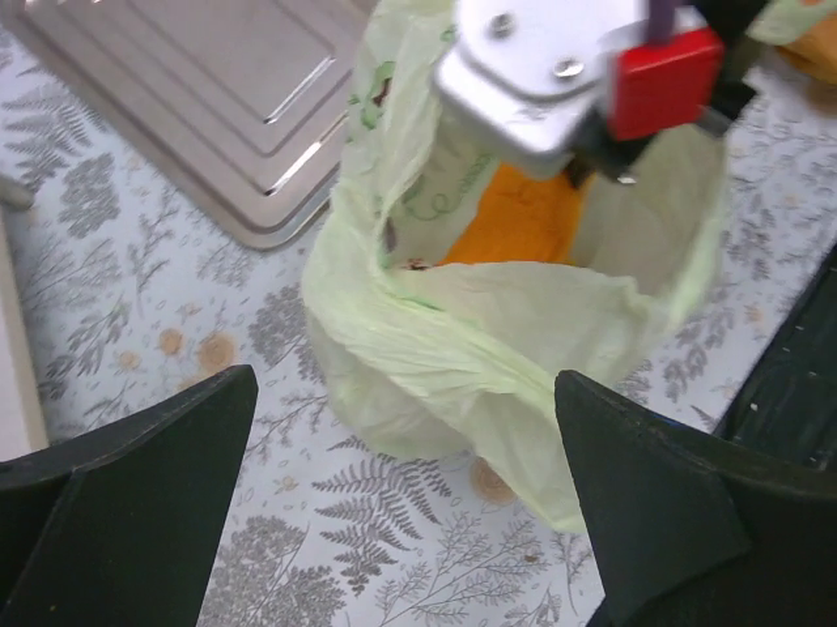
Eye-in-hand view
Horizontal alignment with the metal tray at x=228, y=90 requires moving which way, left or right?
left
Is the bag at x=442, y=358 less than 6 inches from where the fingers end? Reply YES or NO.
YES
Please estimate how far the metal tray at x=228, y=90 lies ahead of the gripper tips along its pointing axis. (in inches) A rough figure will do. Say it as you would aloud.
thirteen inches
